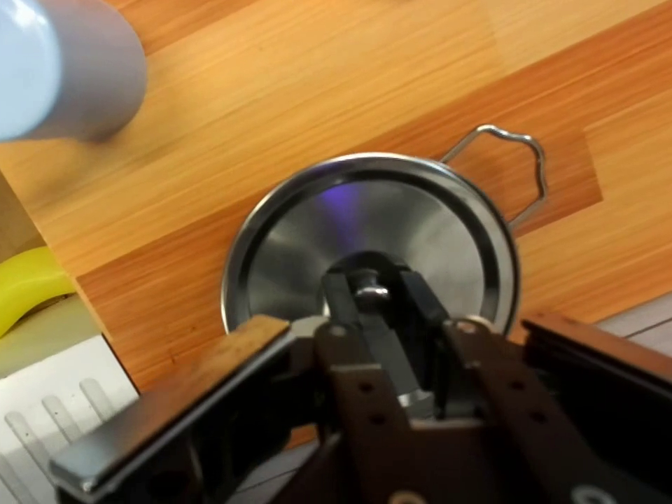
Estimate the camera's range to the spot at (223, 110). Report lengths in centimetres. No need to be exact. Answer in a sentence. The spot at (223, 110) has a depth from the camera of 19 centimetres.
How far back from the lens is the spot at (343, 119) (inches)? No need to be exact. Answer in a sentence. The distance between the lens and the spot at (343, 119) is 8 inches.
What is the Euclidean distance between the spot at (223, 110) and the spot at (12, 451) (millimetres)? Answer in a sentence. Between the spot at (223, 110) and the spot at (12, 451), the distance is 181 millimetres.
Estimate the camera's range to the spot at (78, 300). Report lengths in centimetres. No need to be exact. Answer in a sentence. The estimated depth of the spot at (78, 300) from the camera is 28 centimetres.
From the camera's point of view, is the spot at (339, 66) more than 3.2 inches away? Yep
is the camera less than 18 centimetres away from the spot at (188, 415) Yep
